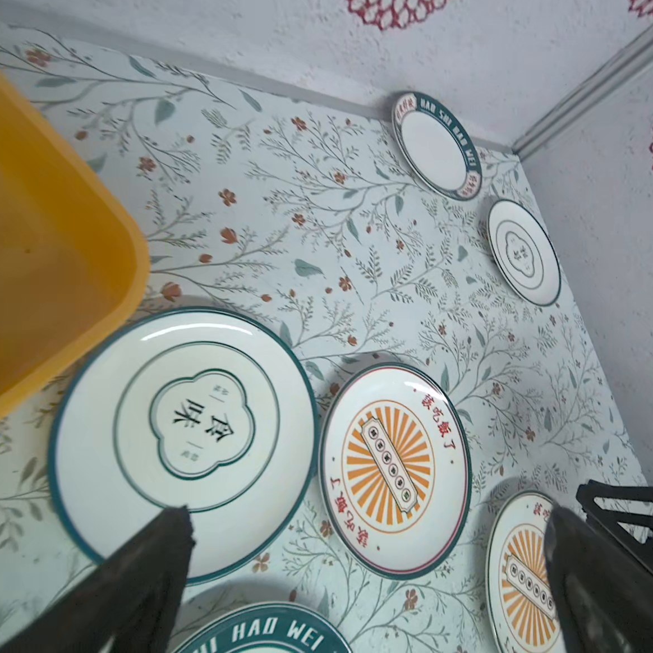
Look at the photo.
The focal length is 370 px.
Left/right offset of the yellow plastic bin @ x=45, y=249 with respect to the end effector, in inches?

Probably 8.9 inches left.

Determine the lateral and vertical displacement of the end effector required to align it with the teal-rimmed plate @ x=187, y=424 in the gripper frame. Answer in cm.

Move 13.1 centimetres left and 10.8 centimetres down.

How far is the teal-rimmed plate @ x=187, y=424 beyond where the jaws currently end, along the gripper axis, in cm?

Roughly 15.8 centimetres.

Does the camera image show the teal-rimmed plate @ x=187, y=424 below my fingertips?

No.

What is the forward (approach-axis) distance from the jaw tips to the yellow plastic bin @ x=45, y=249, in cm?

Around 20.1 centimetres forward.

